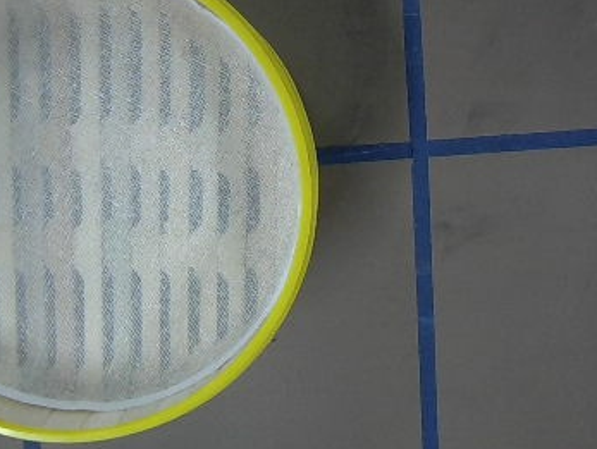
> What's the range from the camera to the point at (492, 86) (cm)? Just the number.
45.3
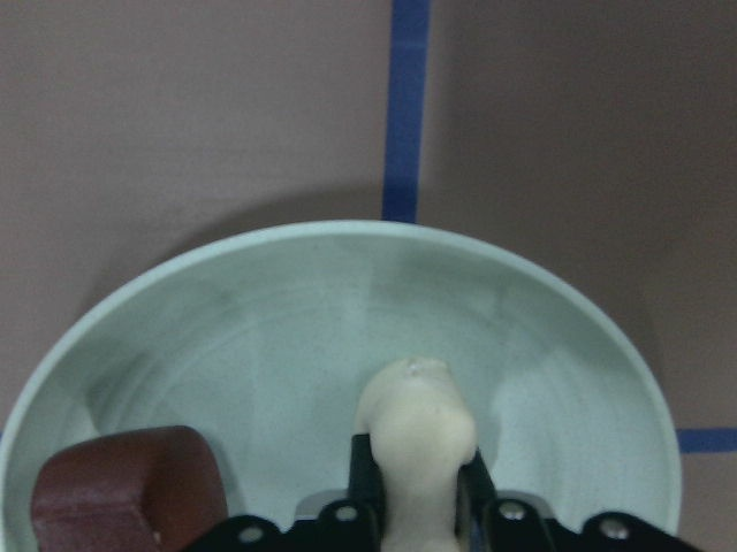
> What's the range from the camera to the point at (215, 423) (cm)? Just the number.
16.6
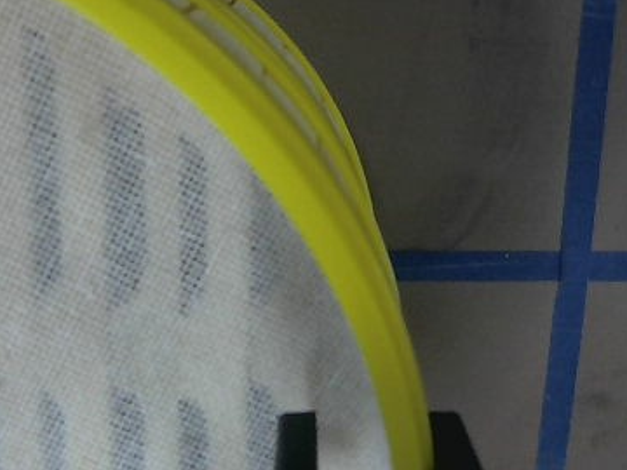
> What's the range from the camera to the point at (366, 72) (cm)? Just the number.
22.9
